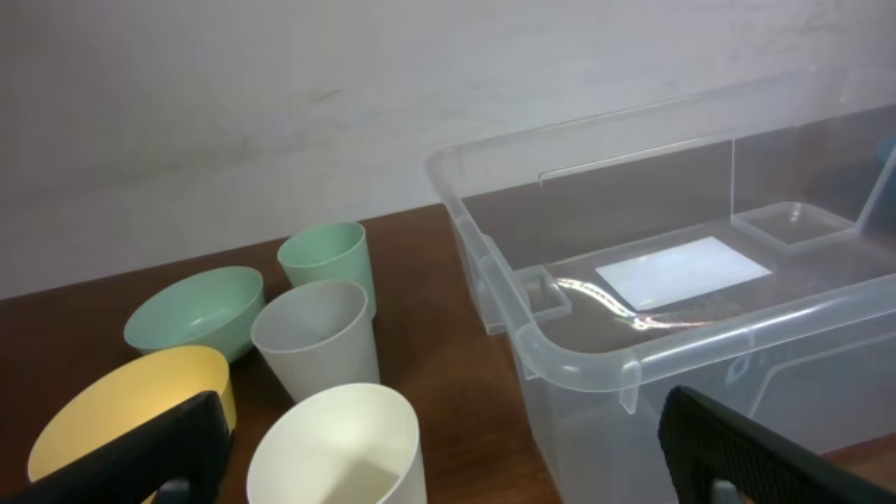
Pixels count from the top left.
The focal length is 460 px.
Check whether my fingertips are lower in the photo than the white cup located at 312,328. Yes.
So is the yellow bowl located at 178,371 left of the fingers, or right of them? Pretty sure it's left.
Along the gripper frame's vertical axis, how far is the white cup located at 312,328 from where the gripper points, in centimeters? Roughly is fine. The gripper should go 12cm down.
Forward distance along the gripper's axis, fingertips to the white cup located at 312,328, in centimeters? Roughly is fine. Still 20cm.
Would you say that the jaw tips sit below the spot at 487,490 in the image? No.
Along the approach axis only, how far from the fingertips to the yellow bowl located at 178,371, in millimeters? The yellow bowl located at 178,371: 195mm.
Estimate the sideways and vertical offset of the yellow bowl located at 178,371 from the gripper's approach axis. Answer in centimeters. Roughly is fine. You'd move 20cm to the left and 16cm down.
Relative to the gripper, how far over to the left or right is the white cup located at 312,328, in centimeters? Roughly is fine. 10cm to the left, approximately.
